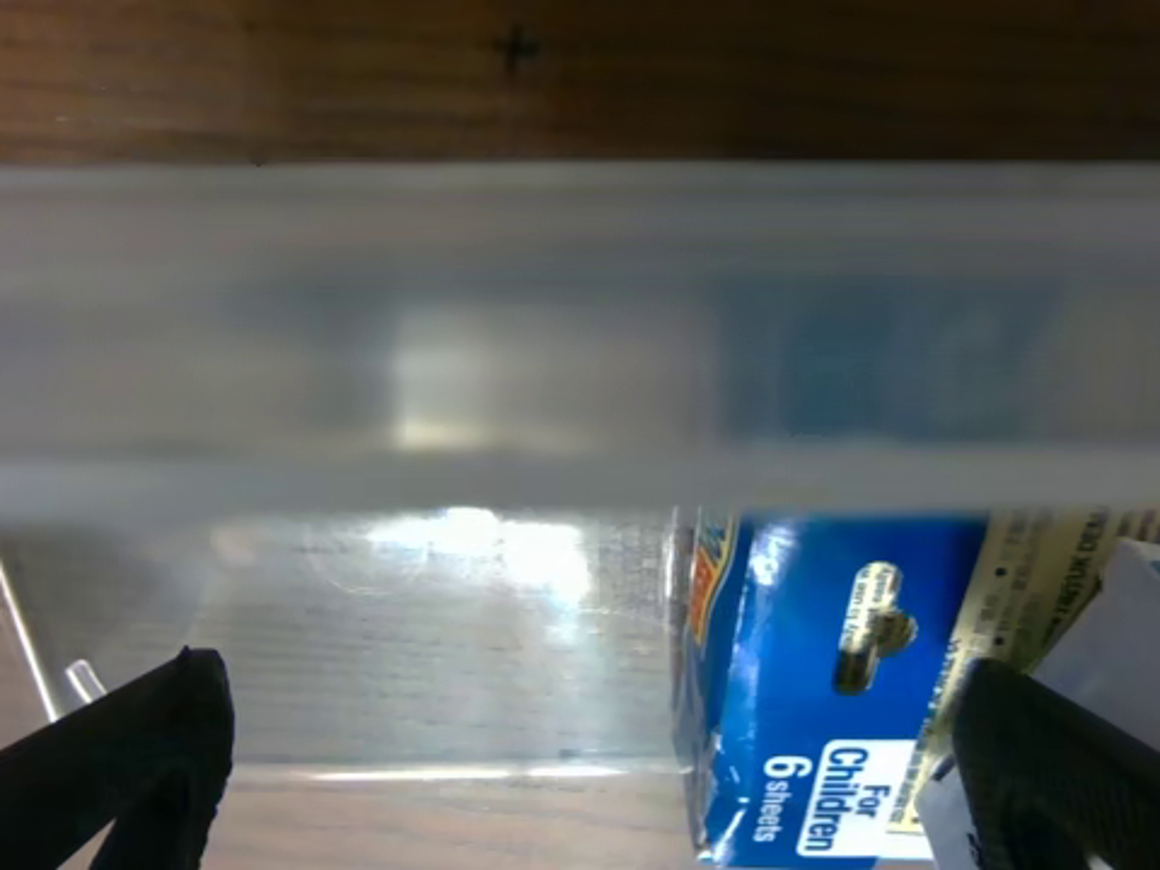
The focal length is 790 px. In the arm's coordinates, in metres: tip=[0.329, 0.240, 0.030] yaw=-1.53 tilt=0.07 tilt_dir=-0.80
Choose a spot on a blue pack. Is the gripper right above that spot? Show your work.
Blue pack: pixel (827, 595)
Going straight down, the gripper lands at: (580, 544)
Error right in the image ≈ 0.033 m
Error up in the image ≈ 0.008 m (as if seen from straight overhead; perspective puts the point's pixel below the landing spot)
Image right, in the arm's axes = (cos(yaw), sin(yaw)) = (cos(-1.53), sin(-1.53)) = (0.041, -0.999)
Image up, in the arm's axes = (-sin(yaw), cos(yaw)) = (0.999, 0.041)
Move = error right * image right + error up * image up = 0.033 * (0.041, -0.999) + 0.008 * (0.999, 0.041) = (0.009, -0.033) m
New position = tip + move = (0.329, 0.240) + (0.009, -0.033) = (0.338, 0.207) m
Distance to move = sqrt(0.009^2 + (-0.033)^2) = 0.034 m
Lined up (within 0.02 m)? 0.034 >= 0.02, so no
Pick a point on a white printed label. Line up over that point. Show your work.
White printed label: pixel (854, 796)
Going straight down, the gripper lands at: (580, 544)
Error right in the image ≈ 0.042 m
Error up in the image ≈ -0.029 m
Image right, in the arm's axes = (cos(yaw), sin(yaw)) = (cos(-1.53), sin(-1.53)) = (0.041, -0.999)
Image up, in the arm's axes = (-sin(yaw), cos(yaw)) = (0.999, 0.041)
Move = error right * image right + error up * image up = 0.042 * (0.041, -0.999) + (-0.029) * (0.999, 0.041) = (-0.027, -0.043) m
New position = tip + move = (0.329, 0.240) + (-0.027, -0.043) = (0.302, 0.197) m
Distance to move = sqrt((-0.027)^2 + (-0.043)^2) = 0.051 m
Lined up before moving (within 0.02 m)? 0.051 >= 0.02, so no
